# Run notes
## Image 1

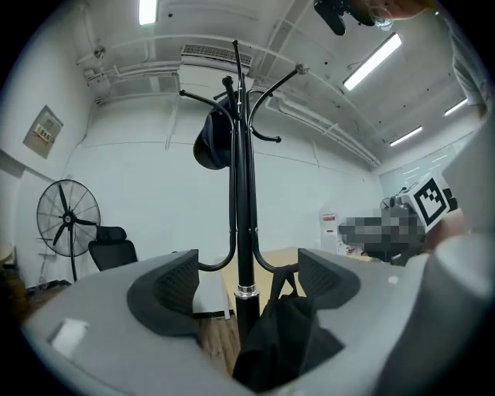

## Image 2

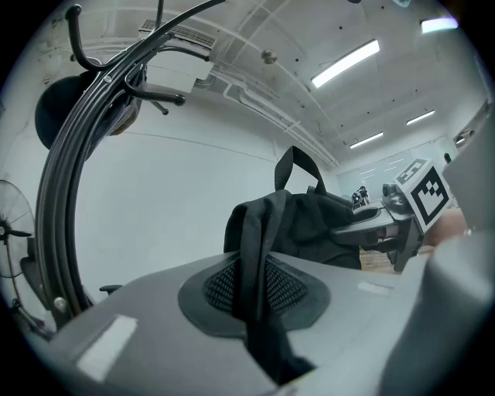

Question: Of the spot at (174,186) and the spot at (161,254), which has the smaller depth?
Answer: spot at (161,254)

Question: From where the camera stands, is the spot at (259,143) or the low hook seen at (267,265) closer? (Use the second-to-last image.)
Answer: low hook seen at (267,265)

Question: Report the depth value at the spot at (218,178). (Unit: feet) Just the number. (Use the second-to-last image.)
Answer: 4.4

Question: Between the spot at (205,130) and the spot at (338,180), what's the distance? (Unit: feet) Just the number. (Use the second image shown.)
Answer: 16.9

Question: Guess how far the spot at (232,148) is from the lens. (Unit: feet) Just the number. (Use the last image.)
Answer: 5.1

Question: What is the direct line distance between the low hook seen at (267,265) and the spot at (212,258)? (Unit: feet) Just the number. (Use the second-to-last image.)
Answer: 3.8

